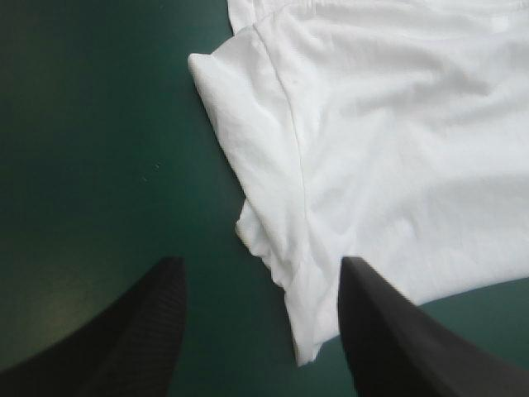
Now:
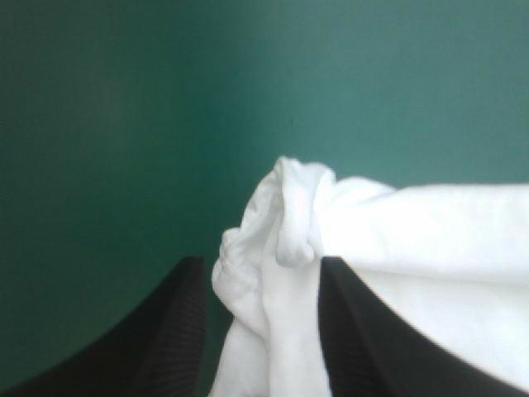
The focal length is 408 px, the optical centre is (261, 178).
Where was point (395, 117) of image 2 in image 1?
out of view
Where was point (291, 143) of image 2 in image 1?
out of view
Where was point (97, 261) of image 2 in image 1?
out of view
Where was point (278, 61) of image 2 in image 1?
out of view
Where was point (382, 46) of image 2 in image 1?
out of view
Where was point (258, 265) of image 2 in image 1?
out of view
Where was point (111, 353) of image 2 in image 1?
on the gripper
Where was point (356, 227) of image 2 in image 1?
out of view
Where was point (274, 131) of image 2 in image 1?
out of view
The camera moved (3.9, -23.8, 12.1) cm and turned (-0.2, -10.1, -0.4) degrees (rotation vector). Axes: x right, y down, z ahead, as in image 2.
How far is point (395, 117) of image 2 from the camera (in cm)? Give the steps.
Same point in image 1: out of view, so can't triangulate
Depth ~ 21.9 cm
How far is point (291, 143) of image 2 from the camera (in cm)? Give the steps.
Same point in image 1: out of view, so can't triangulate
Depth ~ 22.6 cm
